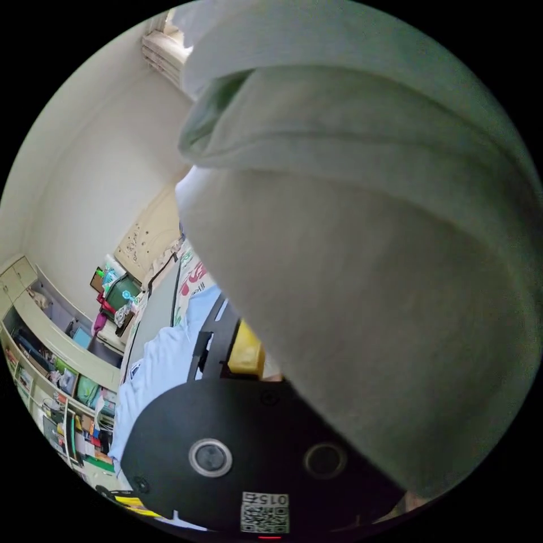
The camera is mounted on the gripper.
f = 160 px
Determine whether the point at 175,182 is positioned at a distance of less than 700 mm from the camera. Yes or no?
no

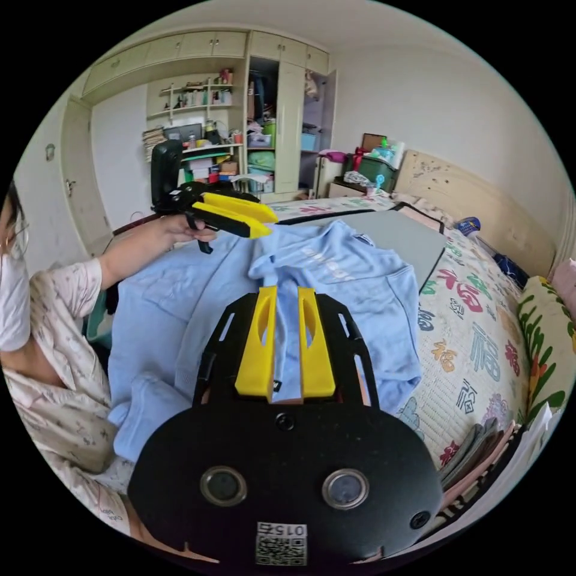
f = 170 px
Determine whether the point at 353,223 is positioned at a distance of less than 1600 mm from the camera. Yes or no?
yes

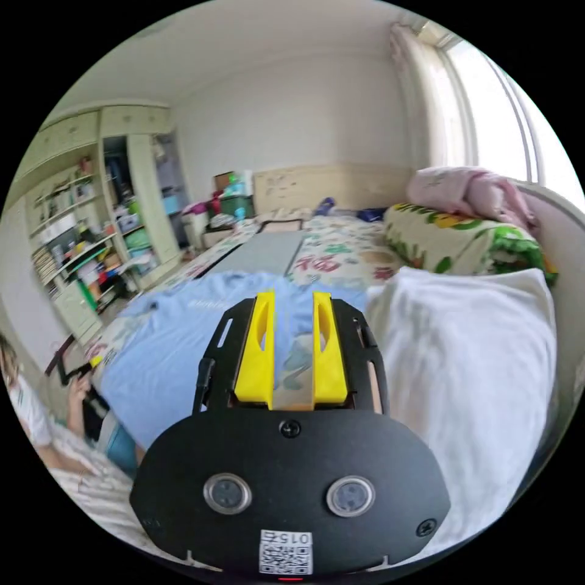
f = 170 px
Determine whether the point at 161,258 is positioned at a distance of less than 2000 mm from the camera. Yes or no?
no

